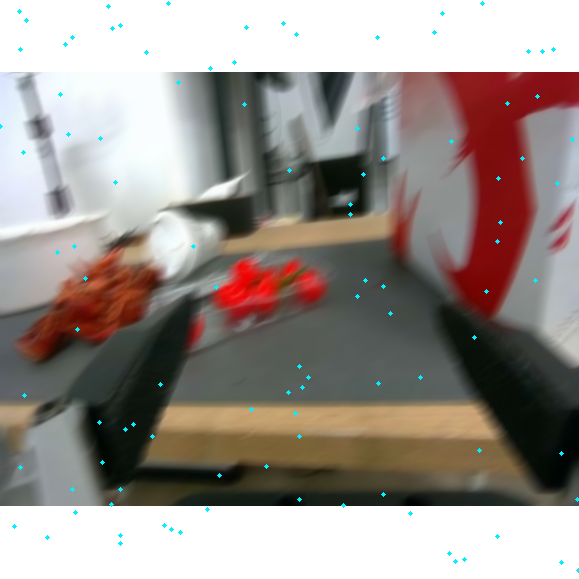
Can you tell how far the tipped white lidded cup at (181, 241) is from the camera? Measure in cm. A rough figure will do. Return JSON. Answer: {"answer_cm": 46}
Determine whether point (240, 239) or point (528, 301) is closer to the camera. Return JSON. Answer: {"answer": "point (528, 301)"}
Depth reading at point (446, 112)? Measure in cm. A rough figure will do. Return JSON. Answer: {"answer_cm": 26}
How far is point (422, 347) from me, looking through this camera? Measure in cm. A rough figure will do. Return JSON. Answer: {"answer_cm": 25}
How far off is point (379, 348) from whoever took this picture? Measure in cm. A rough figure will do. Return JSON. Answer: {"answer_cm": 26}
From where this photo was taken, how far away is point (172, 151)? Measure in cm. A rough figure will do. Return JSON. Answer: {"answer_cm": 84}
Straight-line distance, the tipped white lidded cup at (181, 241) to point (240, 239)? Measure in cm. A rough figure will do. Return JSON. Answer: {"answer_cm": 30}
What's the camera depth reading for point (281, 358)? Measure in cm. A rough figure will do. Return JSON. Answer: {"answer_cm": 27}
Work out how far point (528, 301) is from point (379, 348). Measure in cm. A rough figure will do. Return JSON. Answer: {"answer_cm": 11}
